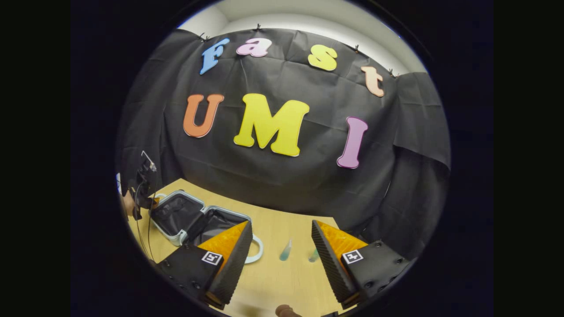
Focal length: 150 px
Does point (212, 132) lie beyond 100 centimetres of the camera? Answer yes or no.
no

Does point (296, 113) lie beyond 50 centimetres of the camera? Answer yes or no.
yes

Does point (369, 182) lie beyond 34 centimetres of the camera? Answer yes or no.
yes

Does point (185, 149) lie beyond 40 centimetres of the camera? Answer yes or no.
yes

